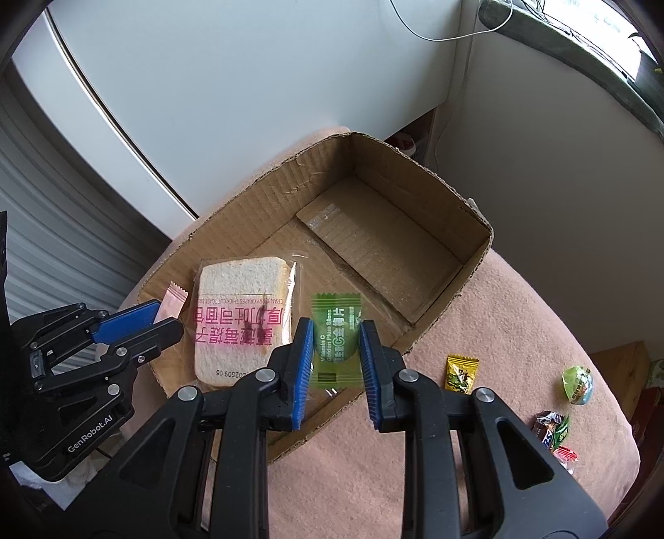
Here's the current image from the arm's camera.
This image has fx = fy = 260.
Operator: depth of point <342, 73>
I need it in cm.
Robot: 27.6
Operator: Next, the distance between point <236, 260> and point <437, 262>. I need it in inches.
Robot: 6.9
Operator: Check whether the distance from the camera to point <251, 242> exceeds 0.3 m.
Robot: nope
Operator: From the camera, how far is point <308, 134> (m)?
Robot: 0.325
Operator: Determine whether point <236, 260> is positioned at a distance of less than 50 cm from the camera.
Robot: yep
